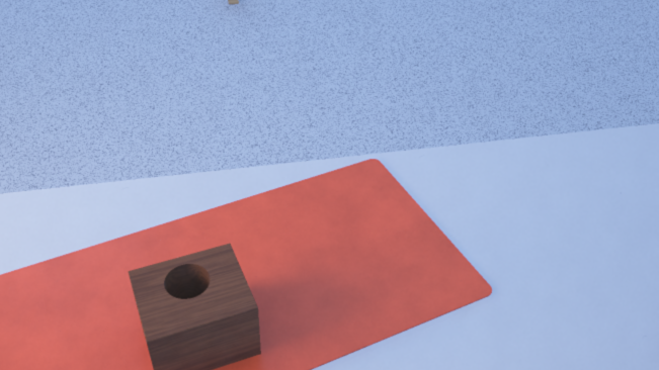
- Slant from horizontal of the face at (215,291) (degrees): 0°
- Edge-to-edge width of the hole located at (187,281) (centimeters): 4.1cm
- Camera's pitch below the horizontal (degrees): 42°
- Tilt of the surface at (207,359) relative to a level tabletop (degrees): 90°
